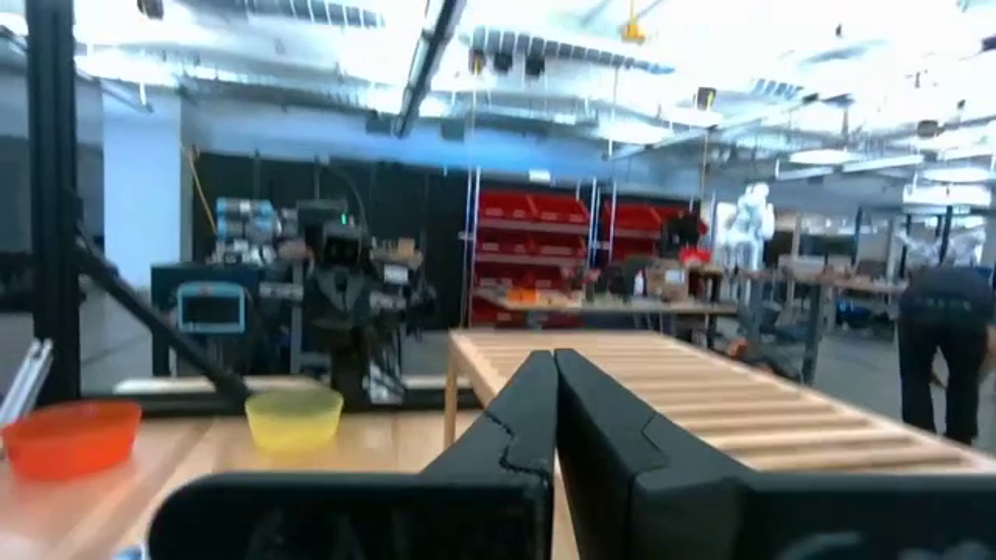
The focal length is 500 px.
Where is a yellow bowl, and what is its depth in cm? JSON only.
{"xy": [291, 417], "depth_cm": 62.0}
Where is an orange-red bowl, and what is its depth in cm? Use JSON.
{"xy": [70, 441], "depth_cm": 49.9}
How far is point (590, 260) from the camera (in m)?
4.87
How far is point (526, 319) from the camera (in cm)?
341.8
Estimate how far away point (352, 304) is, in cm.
59.1
